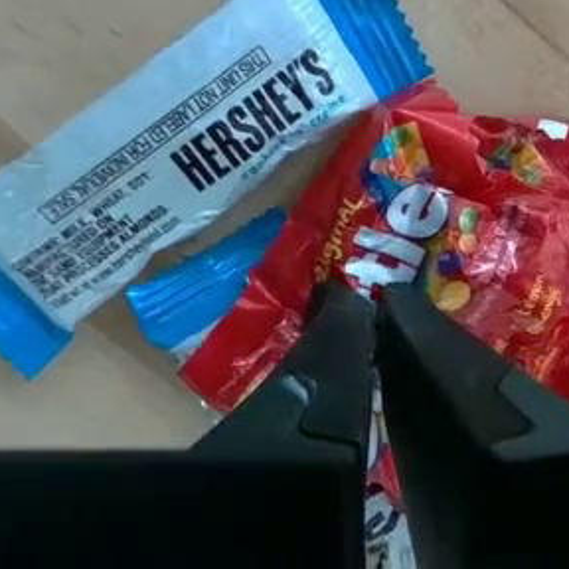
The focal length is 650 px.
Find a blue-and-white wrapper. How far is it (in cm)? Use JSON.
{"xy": [159, 135], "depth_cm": 10.7}
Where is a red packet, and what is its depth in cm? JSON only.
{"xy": [487, 263], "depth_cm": 10.7}
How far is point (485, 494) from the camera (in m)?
0.061
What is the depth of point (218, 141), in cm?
11.0
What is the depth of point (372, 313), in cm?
9.5
